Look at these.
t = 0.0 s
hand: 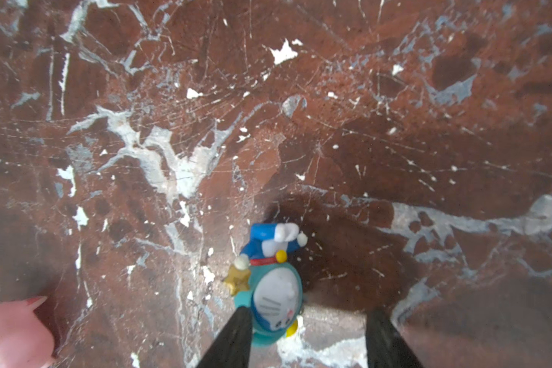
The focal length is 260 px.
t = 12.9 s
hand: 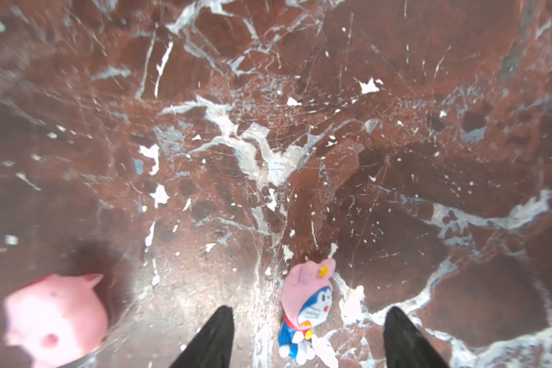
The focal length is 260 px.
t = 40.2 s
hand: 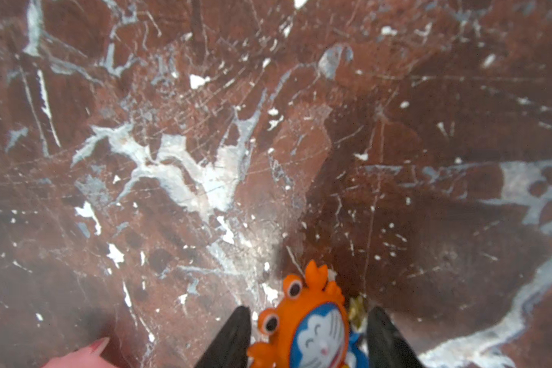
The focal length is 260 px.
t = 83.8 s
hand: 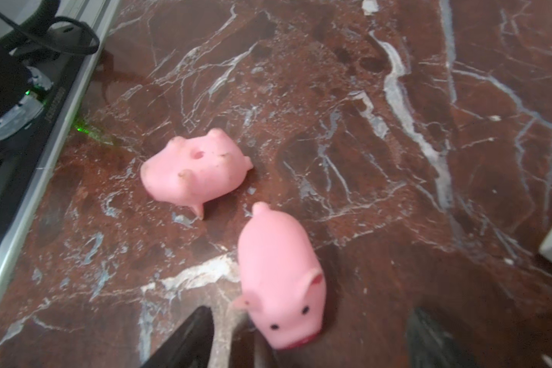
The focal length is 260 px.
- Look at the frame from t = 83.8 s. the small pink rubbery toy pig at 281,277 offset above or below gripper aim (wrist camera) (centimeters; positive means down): -1.7
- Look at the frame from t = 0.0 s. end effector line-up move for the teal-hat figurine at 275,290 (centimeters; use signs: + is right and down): -1.1, -0.1
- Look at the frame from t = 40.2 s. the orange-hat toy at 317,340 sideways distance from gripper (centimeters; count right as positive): 0.5
